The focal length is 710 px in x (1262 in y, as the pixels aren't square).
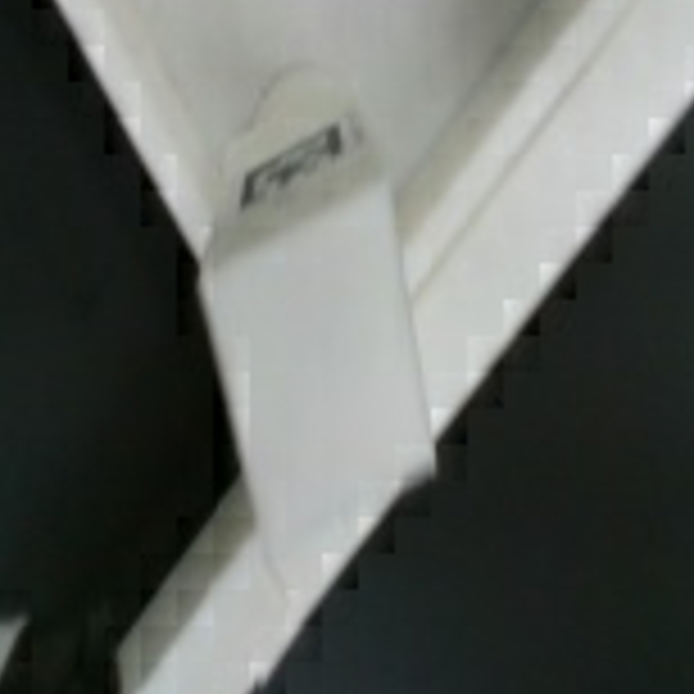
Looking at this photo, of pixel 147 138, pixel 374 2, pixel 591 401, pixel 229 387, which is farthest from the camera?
pixel 591 401

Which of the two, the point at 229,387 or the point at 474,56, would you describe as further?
the point at 474,56

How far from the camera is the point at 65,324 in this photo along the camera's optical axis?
0.202m

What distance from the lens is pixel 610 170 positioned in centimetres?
17.3

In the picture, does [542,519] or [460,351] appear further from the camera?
[542,519]

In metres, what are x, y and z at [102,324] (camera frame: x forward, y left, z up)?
(0.202, 0.068, 0.004)

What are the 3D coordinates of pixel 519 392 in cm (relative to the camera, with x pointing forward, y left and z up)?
(21.6, -5.2, -0.8)

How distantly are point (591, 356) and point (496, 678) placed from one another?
0.068m

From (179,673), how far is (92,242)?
0.227 ft

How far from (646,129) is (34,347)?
0.165 meters

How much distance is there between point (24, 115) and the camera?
0.620 ft

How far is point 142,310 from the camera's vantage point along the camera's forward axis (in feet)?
0.663

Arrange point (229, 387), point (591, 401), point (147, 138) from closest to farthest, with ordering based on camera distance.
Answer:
point (229, 387) < point (147, 138) < point (591, 401)

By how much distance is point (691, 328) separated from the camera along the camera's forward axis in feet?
0.706

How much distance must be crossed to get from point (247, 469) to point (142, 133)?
0.070m

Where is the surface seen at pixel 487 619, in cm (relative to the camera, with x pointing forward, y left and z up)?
(23.2, -4.5, -4.9)

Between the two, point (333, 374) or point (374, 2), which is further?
point (374, 2)

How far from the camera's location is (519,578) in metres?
0.229

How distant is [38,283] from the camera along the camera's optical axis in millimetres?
199

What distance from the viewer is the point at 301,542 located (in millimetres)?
118

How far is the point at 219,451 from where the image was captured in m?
0.213

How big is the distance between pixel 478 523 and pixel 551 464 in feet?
0.081

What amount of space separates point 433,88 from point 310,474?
9.8cm
